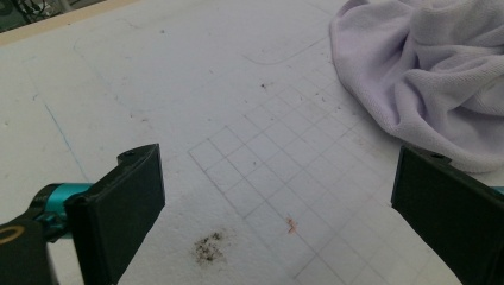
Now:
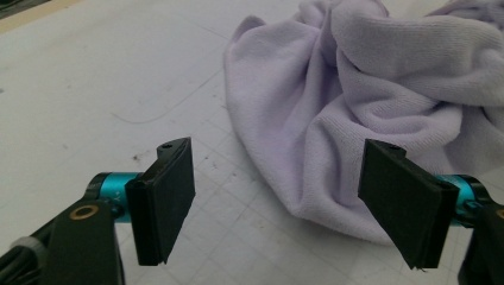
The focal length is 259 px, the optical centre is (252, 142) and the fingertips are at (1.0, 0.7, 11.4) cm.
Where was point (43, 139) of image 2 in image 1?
[195, 65]
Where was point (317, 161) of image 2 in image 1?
[407, 100]
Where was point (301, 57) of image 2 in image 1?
[402, 30]
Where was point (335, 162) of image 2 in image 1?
[420, 100]
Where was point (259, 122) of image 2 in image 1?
[363, 73]
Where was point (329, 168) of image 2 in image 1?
[417, 104]
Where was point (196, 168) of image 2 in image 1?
[310, 99]
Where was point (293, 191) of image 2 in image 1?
[391, 118]
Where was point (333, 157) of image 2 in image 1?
[418, 98]
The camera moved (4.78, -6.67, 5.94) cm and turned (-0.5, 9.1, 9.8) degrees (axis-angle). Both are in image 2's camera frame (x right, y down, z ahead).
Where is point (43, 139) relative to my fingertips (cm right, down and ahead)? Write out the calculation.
In image 1: (195, 65)
Lens distortion: small
Corrected for the turn = (195, 65) rotated by (0.5, -9.1, -9.8) degrees = (136, 73)
Disparity in x = 136 − 43 = 93 px
Pixels from centre = 136 − 252 = -116 px
Depth = (focal length × move right − pixels from centre × move ahead) ÷ disparity = (259 × 4.78 − (-116) × 5.94) ÷ 93 = (1238.02 − (-689.04)) ÷ 93 = 1927.06 ÷ 93 = 20.7 cm
Right of the camera ≈ -16.9 cm
Down from the camera ≈ -0.3 cm
From the fingertips = (right, down, depth) − fingertips = (-16.9, -0.3, 20.7) − (1.0, 0.7, 11.4) = (-17.9, -1.0, 9.3) cm
Between the fingers? no
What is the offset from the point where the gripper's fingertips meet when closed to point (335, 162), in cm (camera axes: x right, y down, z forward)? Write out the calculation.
In image 1: (420, 100)
Lens distortion: small
Corrected for the turn = (420, 100) rotated by (0.5, -9.1, -9.8) degrees = (358, 79)
Disparity in y = 79 − 162 = -83 px
Pixels from centre = 79 − 142 = -63 px
Depth = (focal length × move down − pixels from centre × move ahead) ÷ disparity = (259 × (-6.67) − (-63) × 5.94) ÷ (-83) = (-1727.53 − (-374.22)) ÷ (-83) = -1353.31 ÷ (-83) = 16.3 cm
Right of the camera = (x − centre x) × depth ÷ focal length = (335 − 252) × 16.3 ÷ 259 = 5.2 cm
Down from the camera = (y − centre y) × depth ÷ focal length = (162 − 142) × 16.3 ÷ 259 = 1.3 cm
From the fingertips = (right, down, depth) − fingertips = (5.2, 1.3, 16.3) − (1.0, 0.7, 11.4) = (4.2, 0.6, 4.9) cm
Between the fingers? no
